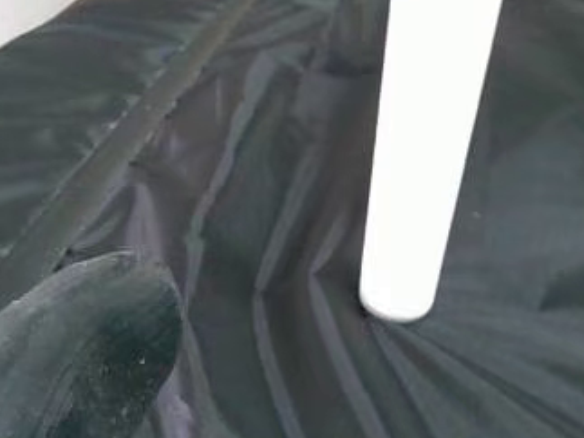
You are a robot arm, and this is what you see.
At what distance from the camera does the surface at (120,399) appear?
I'd say 3.2 inches.

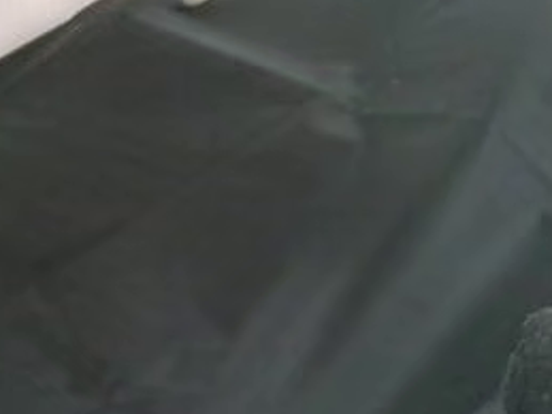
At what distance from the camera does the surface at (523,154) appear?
I'd say 15.5 inches.

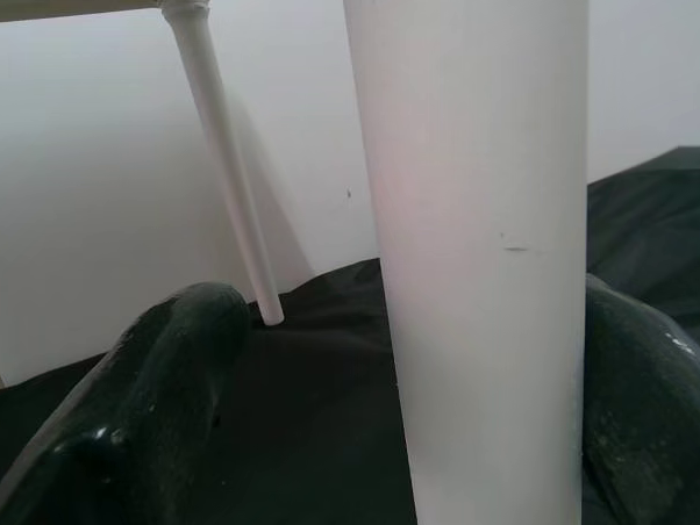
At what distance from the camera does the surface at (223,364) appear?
I'd say 3.3 inches.

